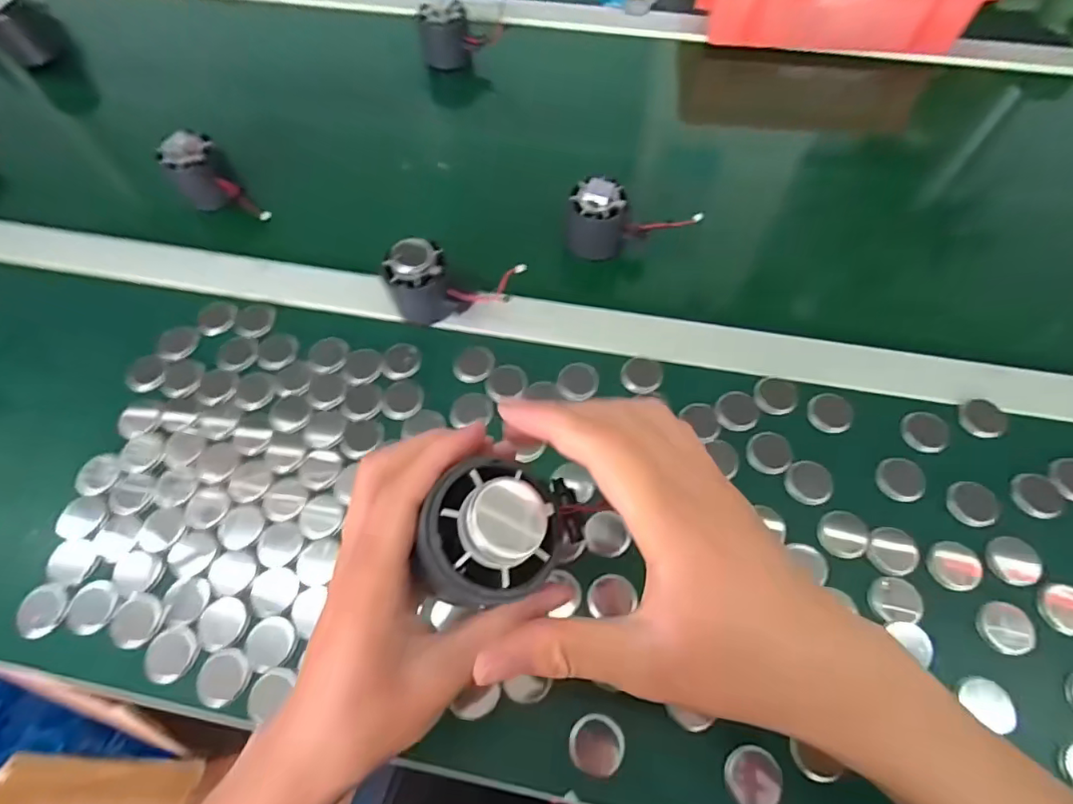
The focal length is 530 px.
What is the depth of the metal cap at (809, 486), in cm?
37.9
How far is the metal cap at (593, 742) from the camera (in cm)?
31.2
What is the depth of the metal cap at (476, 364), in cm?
42.7
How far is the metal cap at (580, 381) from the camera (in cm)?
41.8
